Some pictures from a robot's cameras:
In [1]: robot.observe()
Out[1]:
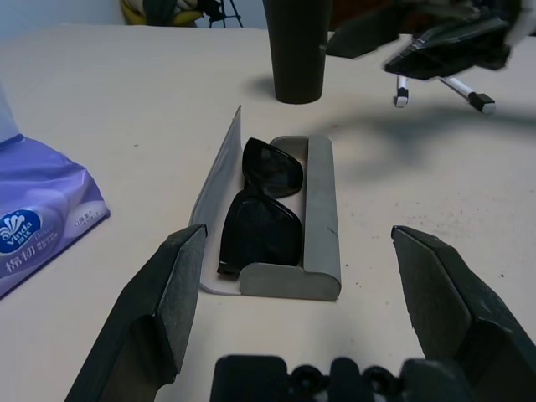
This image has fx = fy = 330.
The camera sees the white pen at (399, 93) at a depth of thirty-eight centimetres.
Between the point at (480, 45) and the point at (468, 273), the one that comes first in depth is the point at (468, 273).
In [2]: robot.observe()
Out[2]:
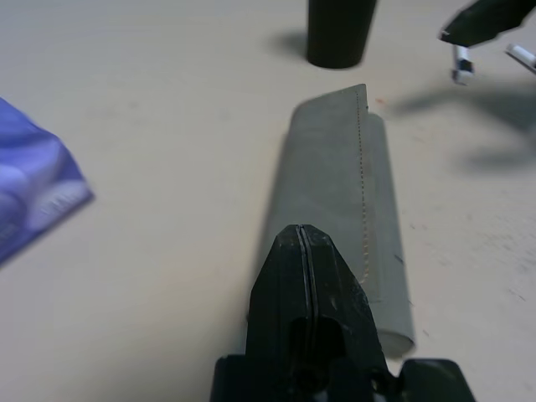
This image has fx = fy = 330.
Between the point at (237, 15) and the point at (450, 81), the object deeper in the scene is the point at (237, 15).
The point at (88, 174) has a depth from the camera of twenty-one centimetres.
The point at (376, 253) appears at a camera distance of thirteen centimetres.
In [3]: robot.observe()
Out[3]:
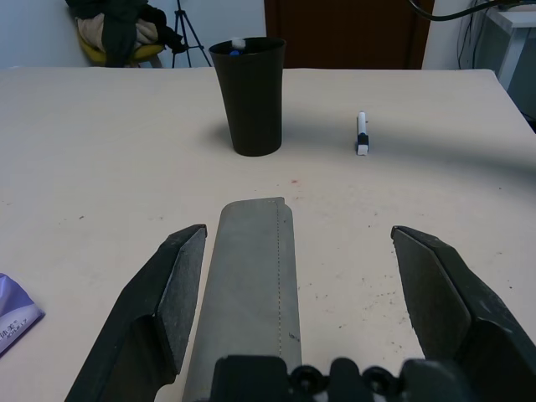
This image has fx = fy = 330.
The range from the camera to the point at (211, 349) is seventeen centimetres.
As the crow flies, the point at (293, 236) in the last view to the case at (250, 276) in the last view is six centimetres.
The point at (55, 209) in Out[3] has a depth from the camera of thirty-three centimetres.
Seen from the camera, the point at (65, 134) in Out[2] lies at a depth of twenty-five centimetres.
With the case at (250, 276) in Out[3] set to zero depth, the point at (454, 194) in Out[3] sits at nine centimetres.
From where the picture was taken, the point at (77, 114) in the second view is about twenty-seven centimetres away.
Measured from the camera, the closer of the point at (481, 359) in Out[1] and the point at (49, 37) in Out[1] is the point at (481, 359) in Out[1].
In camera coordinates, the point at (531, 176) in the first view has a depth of twenty-six centimetres.
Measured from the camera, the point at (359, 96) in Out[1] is forty-one centimetres away.
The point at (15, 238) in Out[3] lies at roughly thirty centimetres from the camera.
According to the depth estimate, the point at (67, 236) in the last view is twenty-nine centimetres from the camera.
